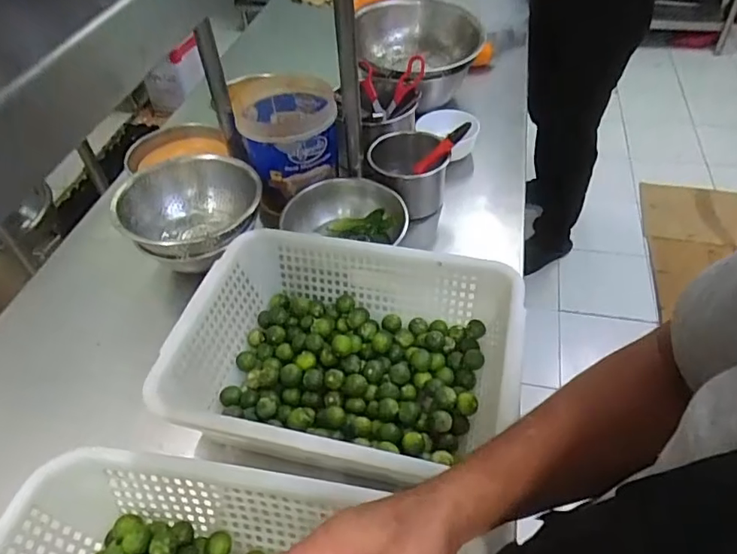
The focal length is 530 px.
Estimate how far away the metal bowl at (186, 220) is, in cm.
76.3
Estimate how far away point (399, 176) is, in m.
0.777
